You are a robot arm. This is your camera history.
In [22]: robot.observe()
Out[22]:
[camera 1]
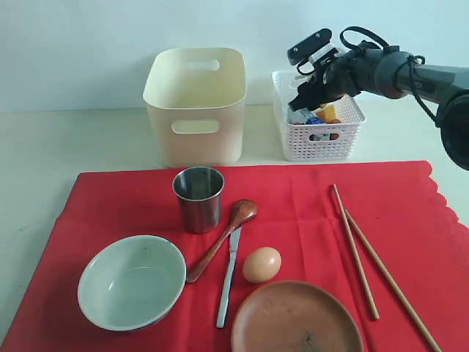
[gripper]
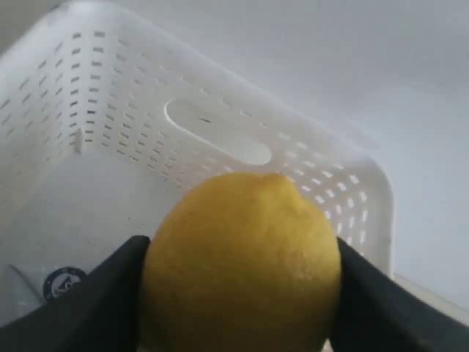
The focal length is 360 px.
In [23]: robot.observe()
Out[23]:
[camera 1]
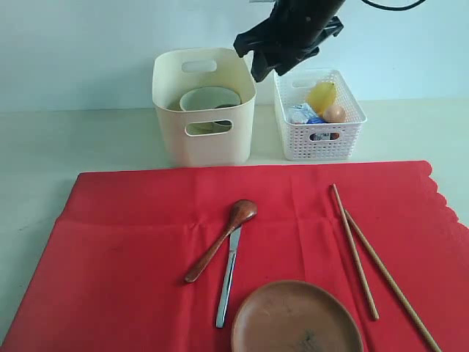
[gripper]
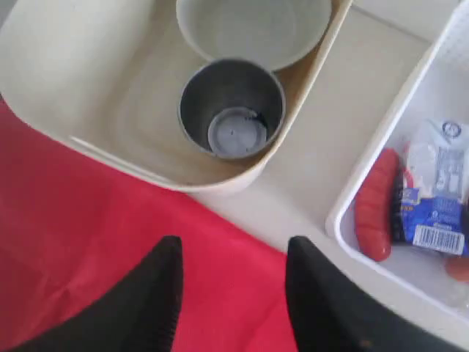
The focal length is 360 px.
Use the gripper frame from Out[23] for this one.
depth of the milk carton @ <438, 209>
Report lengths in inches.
10.2 inches.
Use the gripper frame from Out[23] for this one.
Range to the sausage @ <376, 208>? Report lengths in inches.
11.2 inches.
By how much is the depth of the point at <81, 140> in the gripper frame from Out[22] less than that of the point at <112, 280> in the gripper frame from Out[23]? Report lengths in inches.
4.8 inches.
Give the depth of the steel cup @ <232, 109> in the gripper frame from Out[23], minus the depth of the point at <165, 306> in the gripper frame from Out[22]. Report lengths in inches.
9.8 inches.
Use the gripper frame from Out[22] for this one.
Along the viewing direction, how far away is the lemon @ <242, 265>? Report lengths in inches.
3.1 inches.
